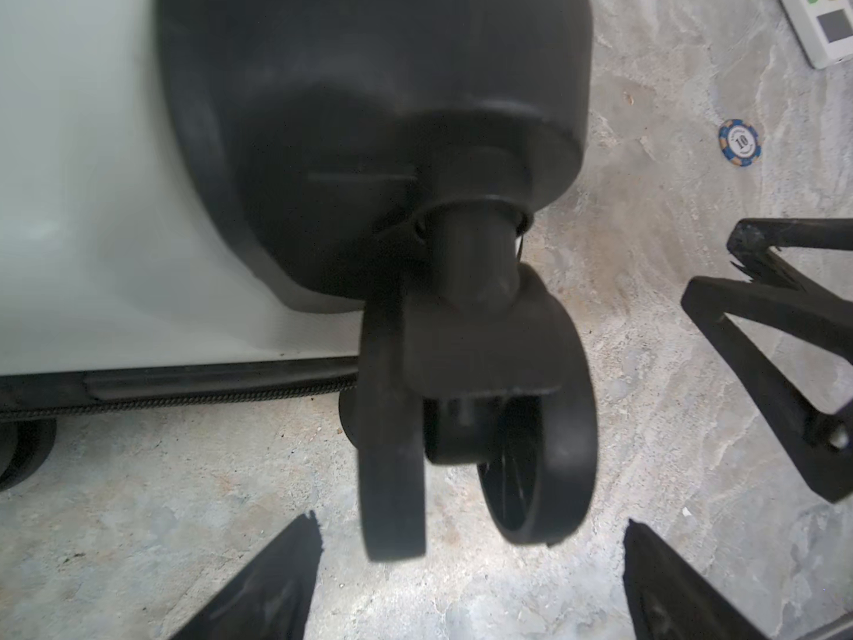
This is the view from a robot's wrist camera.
> If a function returns true when its first argument is nearer the camera, does `check(the blue poker chip at pixel (739, 138), the wheel at pixel (35, 432))` return true?
no
> If a fog effect that thickens with distance were added to this image, which of the blue poker chip at pixel (739, 138) or the wheel at pixel (35, 432) would stay more clearly visible?
the wheel
> Between the blue poker chip at pixel (739, 138) and the wheel at pixel (35, 432), which has the larger pixel column number, counting from the image's left edge: the blue poker chip at pixel (739, 138) or the wheel at pixel (35, 432)?
the blue poker chip
> In 'from the camera, the blue poker chip at pixel (739, 138) is on the ___ of the wheel at pixel (35, 432)', which option is incorrect, left or right?
left
